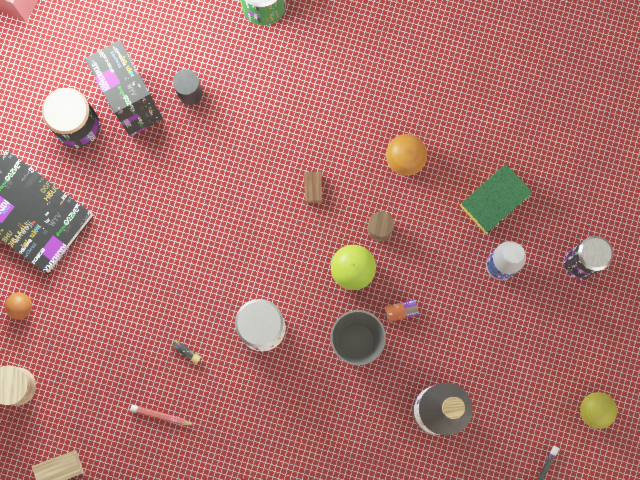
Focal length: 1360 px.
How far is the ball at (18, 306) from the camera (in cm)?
214.5
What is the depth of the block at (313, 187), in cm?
222.1
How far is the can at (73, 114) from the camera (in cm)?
211.6
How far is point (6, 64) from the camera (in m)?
2.242
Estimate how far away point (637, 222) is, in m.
2.203
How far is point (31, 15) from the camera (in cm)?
225.3
